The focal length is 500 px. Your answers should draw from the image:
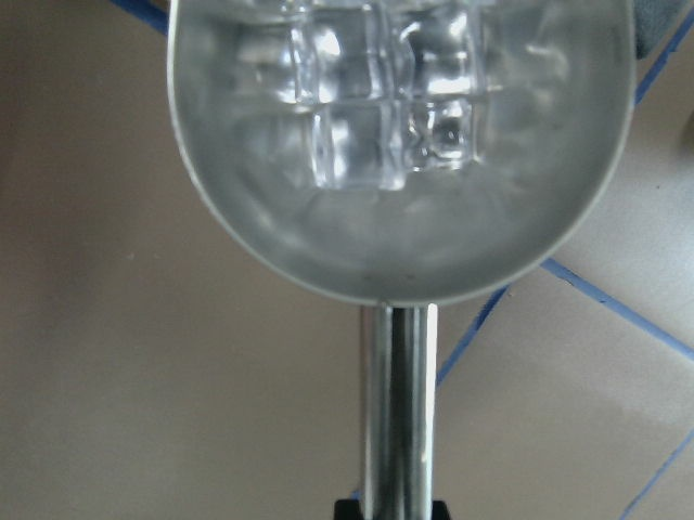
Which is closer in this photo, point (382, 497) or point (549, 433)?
point (382, 497)

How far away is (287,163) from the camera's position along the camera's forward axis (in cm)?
12.3

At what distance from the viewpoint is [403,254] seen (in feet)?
0.38

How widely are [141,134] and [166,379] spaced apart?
6.29 inches

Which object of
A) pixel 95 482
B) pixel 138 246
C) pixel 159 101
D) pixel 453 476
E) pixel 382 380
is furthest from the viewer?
pixel 453 476

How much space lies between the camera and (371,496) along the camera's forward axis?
0.11 m

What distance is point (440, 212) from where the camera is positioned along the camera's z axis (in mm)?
122

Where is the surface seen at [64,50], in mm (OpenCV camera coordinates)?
(-136, -100, 240)

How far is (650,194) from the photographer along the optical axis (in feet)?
1.37

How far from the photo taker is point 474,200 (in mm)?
122

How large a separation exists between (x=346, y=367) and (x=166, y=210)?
17.7 cm

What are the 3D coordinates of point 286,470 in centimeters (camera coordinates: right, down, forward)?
(-4.9, 17.0, 40.0)

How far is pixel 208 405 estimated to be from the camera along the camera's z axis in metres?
0.35

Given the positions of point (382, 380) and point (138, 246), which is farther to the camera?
point (138, 246)

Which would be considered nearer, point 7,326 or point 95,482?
point 7,326

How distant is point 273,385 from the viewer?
36.2 cm

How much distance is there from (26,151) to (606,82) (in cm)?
26.0

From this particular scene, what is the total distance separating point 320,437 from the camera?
1.307ft

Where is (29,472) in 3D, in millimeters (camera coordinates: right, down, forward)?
(-206, 139, 323)

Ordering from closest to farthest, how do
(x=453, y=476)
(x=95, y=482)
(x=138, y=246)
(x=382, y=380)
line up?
1. (x=382, y=380)
2. (x=138, y=246)
3. (x=95, y=482)
4. (x=453, y=476)

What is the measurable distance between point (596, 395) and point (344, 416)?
0.896 feet
